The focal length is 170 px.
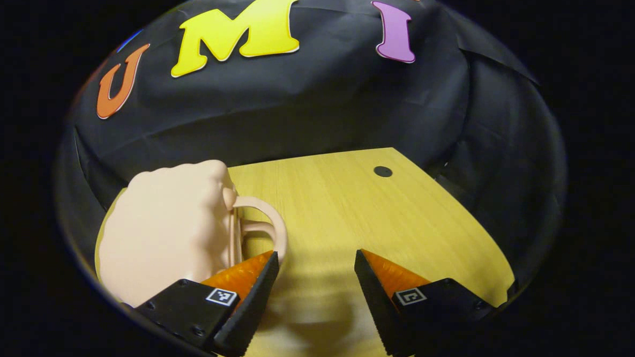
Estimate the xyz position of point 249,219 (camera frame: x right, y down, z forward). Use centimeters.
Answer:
(-14.1, 9.6, 32.3)

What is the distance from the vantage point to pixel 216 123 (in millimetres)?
349

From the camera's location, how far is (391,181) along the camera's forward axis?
41.9 cm

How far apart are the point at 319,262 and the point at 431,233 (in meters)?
0.23

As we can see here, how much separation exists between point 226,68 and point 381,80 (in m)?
0.40

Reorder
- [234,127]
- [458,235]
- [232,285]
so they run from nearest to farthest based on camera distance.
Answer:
1. [232,285]
2. [458,235]
3. [234,127]

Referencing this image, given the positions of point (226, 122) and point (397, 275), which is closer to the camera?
point (397, 275)

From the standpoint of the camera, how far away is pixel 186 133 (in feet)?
1.09

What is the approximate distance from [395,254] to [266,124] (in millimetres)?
429

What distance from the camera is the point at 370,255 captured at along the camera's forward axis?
12.4cm

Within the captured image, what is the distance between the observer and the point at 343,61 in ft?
1.07

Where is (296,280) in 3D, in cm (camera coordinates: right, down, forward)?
(-3.4, 18.1, 22.2)

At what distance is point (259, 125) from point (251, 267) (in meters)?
0.37

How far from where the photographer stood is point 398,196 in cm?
37.2

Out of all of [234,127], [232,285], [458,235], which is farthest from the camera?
[234,127]

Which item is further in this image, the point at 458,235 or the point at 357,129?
the point at 357,129

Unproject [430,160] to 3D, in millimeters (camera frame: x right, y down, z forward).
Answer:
(499, -96, 628)

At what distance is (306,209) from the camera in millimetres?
347

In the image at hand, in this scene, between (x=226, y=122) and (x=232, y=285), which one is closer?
(x=232, y=285)

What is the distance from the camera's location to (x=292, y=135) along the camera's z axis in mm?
432

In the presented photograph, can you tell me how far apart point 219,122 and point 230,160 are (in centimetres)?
12.5

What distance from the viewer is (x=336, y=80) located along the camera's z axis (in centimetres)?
35.8

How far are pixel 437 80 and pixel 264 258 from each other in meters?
0.73
